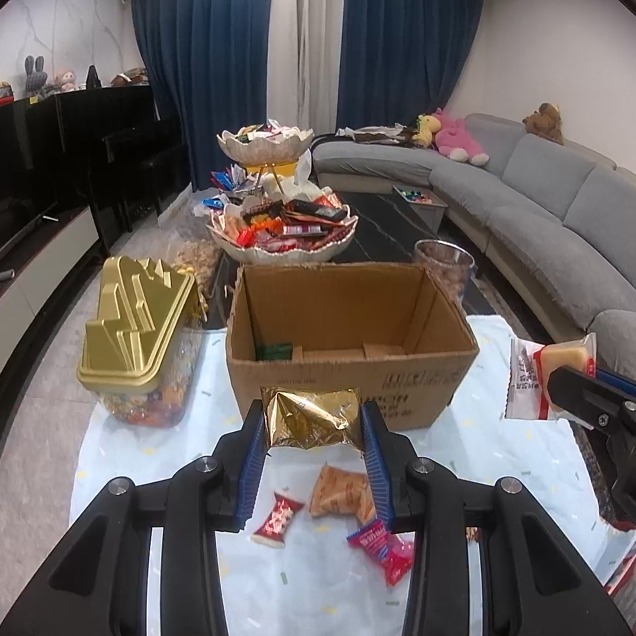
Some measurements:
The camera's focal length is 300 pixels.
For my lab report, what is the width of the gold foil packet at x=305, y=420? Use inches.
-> 0.8 inches
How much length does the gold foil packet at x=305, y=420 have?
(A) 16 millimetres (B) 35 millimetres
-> B
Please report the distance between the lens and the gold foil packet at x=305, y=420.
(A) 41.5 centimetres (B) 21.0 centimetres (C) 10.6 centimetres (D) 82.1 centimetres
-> C
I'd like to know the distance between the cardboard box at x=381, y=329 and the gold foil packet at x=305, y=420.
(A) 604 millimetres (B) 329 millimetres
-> B
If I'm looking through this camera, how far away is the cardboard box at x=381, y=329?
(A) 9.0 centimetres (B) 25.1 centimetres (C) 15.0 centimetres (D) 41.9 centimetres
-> D
